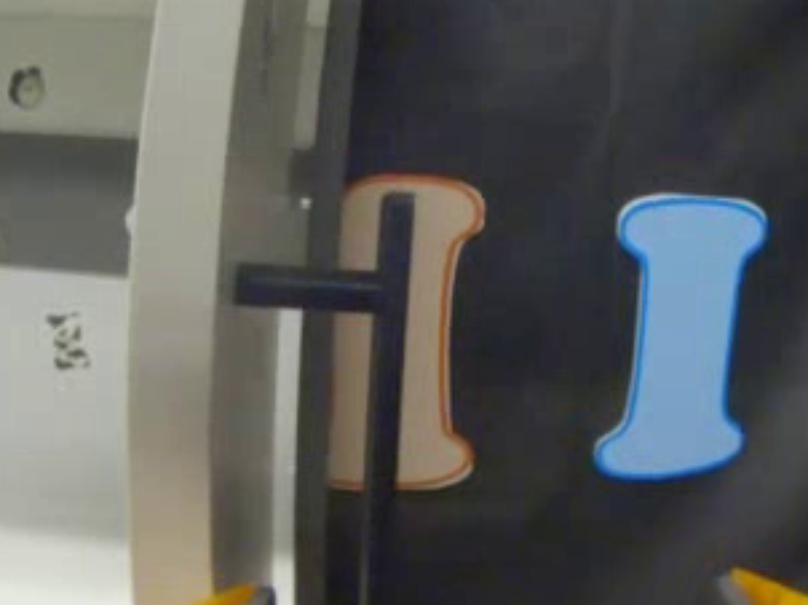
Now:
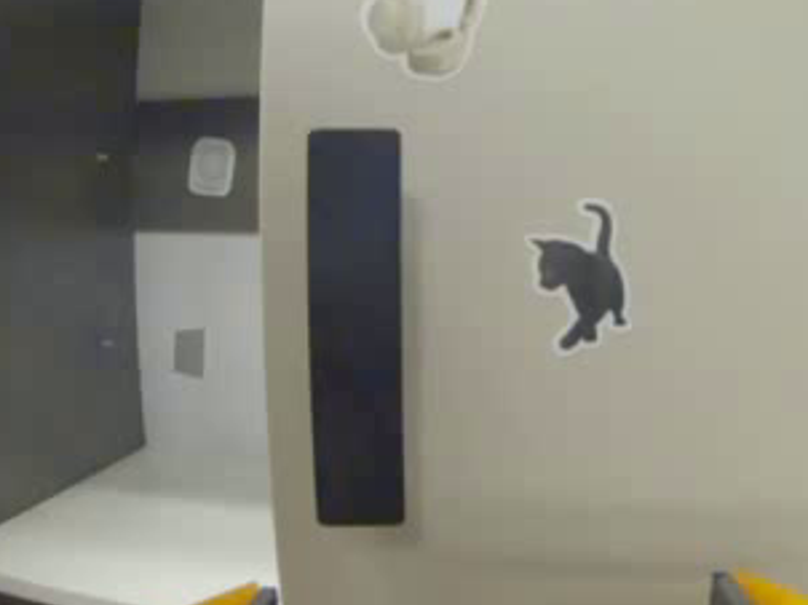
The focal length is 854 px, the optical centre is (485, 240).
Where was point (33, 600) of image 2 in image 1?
out of view
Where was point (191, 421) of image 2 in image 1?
out of view
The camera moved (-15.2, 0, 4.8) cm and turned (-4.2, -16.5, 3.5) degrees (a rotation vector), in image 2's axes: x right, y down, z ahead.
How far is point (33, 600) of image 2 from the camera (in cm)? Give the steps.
Same point in image 1: out of view, so can't triangulate
Depth ≈ 43.1 cm
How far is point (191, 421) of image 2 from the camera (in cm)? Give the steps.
Same point in image 1: out of view, so can't triangulate
Depth ≈ 69.8 cm
